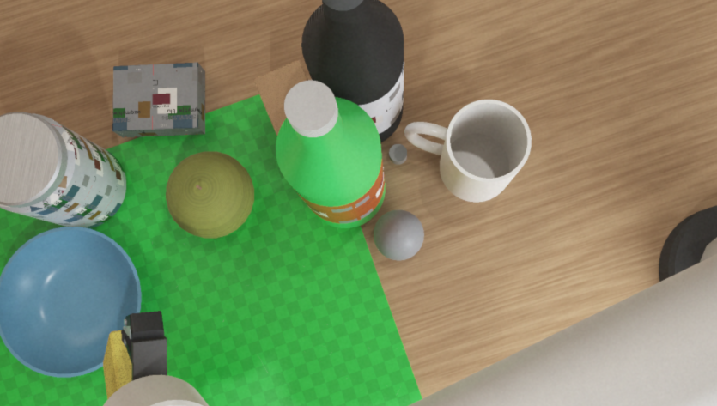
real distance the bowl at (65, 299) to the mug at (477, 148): 417 millimeters.
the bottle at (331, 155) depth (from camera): 516 millimeters.
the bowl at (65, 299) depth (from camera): 745 millimeters.
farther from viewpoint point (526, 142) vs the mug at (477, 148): The mug at (477, 148).
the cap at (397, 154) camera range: 739 millimeters.
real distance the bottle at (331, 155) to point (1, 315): 389 millimeters.
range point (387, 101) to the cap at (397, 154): 114 millimeters.
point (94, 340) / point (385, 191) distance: 308 millimeters.
